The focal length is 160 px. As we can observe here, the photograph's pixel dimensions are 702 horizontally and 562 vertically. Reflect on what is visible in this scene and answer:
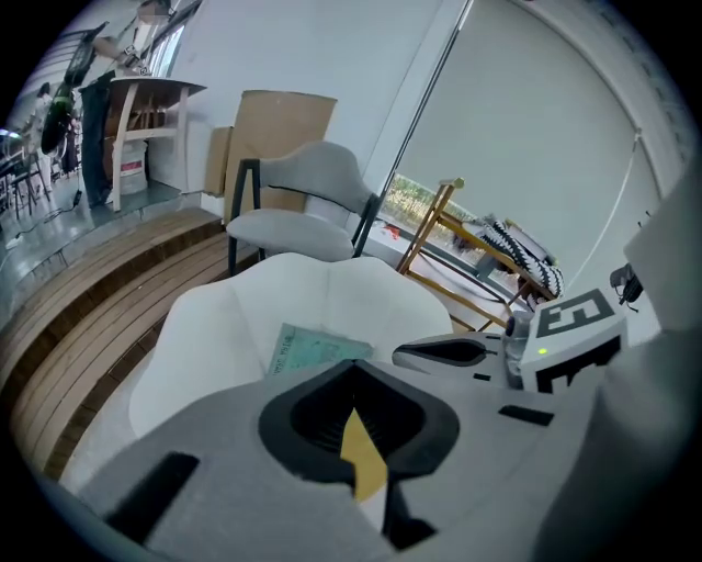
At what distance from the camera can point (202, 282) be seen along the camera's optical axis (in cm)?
62.6

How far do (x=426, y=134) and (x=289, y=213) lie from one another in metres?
0.879

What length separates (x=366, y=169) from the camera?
0.716 m

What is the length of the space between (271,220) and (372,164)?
54.0 centimetres

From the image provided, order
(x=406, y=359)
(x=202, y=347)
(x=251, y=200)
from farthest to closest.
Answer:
(x=251, y=200)
(x=202, y=347)
(x=406, y=359)

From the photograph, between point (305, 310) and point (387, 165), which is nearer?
point (305, 310)

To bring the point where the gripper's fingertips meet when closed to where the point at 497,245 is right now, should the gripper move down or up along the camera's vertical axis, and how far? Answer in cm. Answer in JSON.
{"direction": "up", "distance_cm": 17.8}

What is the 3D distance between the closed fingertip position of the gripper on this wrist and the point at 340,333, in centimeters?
35.9

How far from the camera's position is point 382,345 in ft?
1.514

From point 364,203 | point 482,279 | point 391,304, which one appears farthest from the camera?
point 482,279

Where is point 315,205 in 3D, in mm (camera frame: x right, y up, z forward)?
(-201, 426, 884)

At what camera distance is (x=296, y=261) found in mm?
430

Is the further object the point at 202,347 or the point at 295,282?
the point at 295,282

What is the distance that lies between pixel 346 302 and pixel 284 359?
219 mm

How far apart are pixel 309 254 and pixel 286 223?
201 mm

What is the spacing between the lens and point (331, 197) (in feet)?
2.454

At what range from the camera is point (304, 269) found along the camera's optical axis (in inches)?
17.02

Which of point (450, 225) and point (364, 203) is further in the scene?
point (364, 203)

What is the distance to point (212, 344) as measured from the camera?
0.905ft

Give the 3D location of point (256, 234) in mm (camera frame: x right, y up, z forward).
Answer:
(-287, 140, 453)

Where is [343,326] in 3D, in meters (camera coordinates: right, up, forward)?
(-0.019, -0.131, 0.456)

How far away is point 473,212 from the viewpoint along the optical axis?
84.6 cm

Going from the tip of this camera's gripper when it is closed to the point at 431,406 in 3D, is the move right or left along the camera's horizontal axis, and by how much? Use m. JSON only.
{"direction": "right", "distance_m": 0.023}

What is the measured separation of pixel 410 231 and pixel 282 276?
97.4 centimetres

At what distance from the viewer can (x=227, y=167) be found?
0.815 metres

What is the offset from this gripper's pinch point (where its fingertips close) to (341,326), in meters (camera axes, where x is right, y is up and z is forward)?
(-0.033, -0.077, 0.345)

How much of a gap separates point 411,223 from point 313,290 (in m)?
0.933
